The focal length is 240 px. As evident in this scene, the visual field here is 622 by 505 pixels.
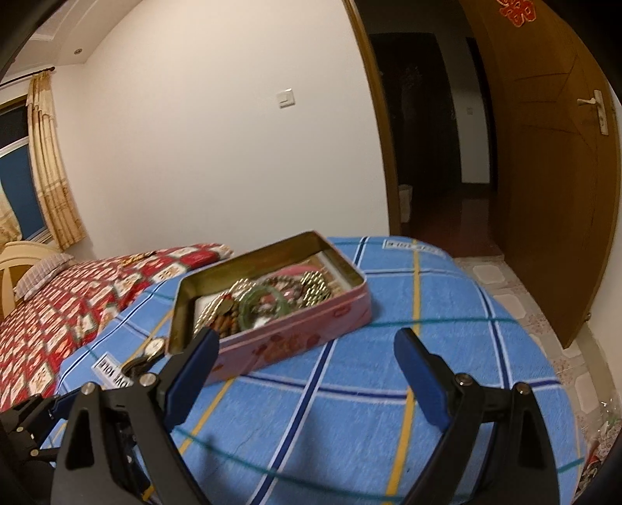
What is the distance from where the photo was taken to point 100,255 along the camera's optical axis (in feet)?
5.685

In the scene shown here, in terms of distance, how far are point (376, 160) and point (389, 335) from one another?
3.793ft

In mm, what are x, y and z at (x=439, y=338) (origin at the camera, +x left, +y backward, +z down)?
(-121, -181, 65)

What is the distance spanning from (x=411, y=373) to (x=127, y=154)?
7.347 feet

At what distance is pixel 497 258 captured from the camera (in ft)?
3.906

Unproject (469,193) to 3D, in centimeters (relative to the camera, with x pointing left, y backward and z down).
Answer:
(-209.0, -237.8, -91.0)

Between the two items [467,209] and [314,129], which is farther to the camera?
[467,209]

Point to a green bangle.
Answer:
[264,302]

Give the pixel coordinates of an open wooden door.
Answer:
[544, 174]

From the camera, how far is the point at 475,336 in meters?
0.164

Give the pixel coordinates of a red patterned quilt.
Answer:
[58, 310]

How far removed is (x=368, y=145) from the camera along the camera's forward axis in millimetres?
1105

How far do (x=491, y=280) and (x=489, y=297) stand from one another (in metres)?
1.207

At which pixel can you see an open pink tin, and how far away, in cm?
(295, 338), 20.6 cm

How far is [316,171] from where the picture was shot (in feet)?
4.082

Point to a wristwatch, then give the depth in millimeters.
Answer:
(152, 349), 243 millimeters

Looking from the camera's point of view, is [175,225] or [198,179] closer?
[198,179]

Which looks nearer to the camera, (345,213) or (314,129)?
(314,129)

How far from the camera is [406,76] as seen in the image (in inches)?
72.71

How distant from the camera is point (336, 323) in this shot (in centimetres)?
21.3

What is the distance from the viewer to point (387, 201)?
123.8 centimetres

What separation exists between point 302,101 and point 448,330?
4.198 ft
